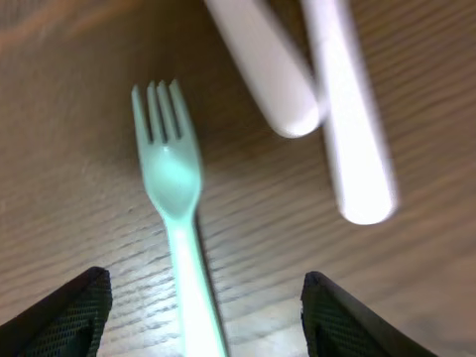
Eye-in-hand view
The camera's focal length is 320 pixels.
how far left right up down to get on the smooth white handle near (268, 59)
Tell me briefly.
Jog 0.027 metres right and 0.060 metres up.

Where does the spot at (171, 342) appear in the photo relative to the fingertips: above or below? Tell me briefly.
The spot at (171, 342) appears below the fingertips in the photo.

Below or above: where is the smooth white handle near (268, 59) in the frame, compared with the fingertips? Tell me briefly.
In the frame, the smooth white handle near (268, 59) is above the fingertips.

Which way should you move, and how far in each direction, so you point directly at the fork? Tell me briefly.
Correction is 0.015 metres left and 0.026 metres up.

